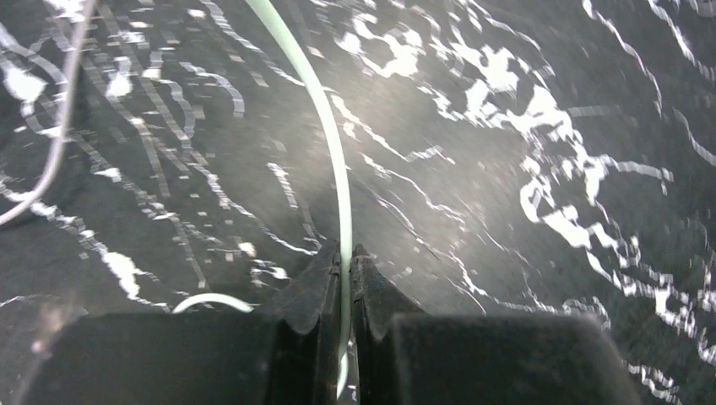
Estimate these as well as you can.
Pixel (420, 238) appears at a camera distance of 20.5 centimetres.
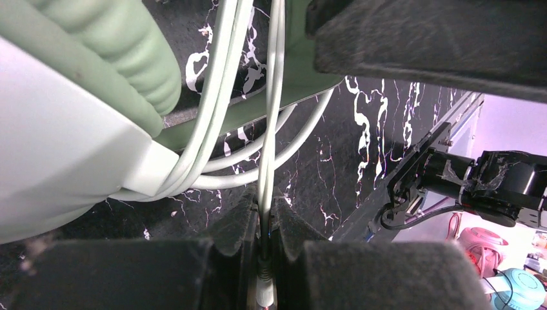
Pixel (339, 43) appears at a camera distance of 7.5 centimetres.
